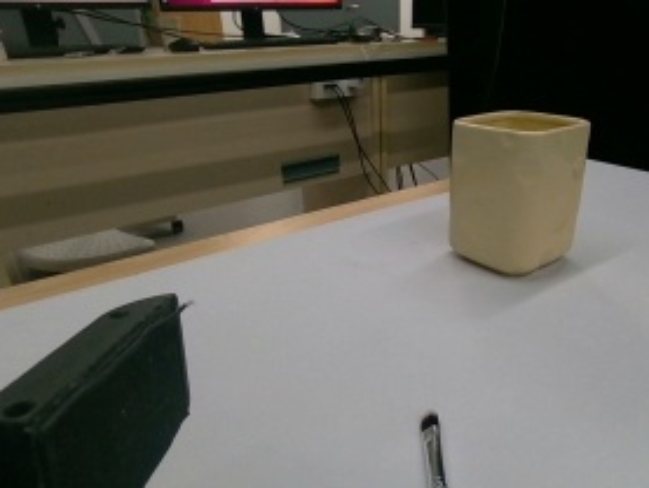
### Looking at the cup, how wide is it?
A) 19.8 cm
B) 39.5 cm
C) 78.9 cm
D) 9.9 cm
D) 9.9 cm

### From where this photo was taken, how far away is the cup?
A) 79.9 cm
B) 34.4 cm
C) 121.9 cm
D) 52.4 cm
B) 34.4 cm

